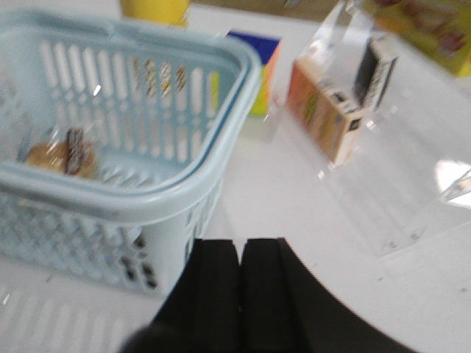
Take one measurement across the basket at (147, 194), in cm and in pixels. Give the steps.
Actual size ≈ 27.4 cm
Opposite edges: (87, 278), (134, 21)
Size in pixels = sqrt((134 - 87)^2 + (278 - 21)^2) = 261 px
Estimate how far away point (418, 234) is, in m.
0.417
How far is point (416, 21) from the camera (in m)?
0.432
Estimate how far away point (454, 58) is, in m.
0.397
